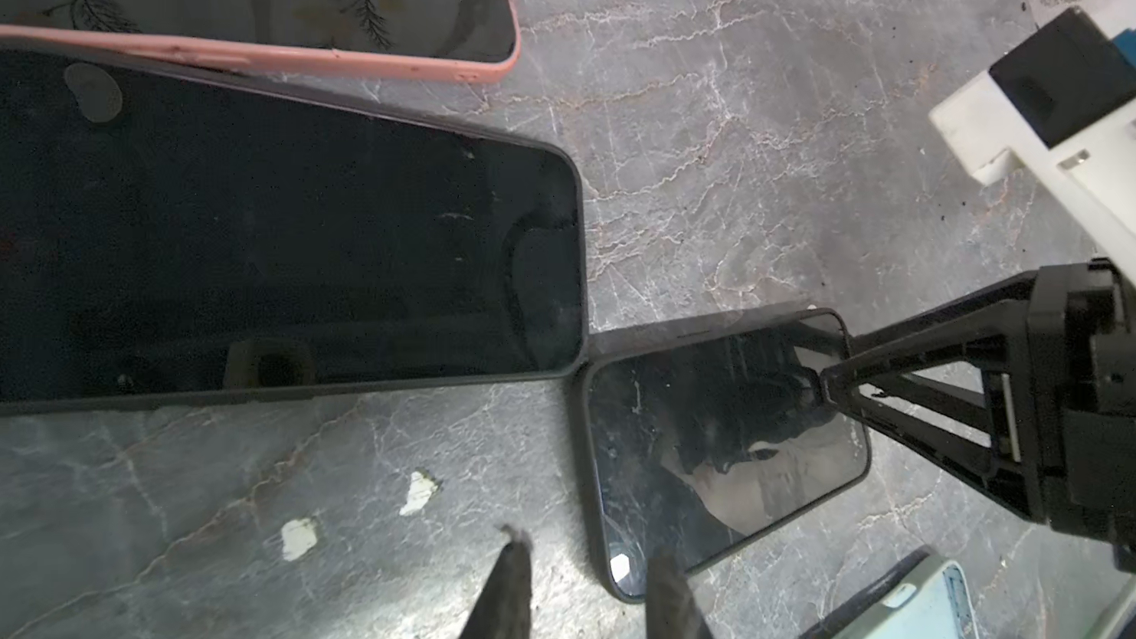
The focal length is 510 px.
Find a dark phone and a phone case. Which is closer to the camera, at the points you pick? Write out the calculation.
Dark phone: at (177, 234), depth ≈ 12.0 cm
Phone case: at (381, 65), depth ≈ 15.3 cm
Comparison: 12.0 < 15.3
Closer: dark phone
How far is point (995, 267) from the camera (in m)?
0.353
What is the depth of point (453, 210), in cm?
15.5
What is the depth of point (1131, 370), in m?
0.132
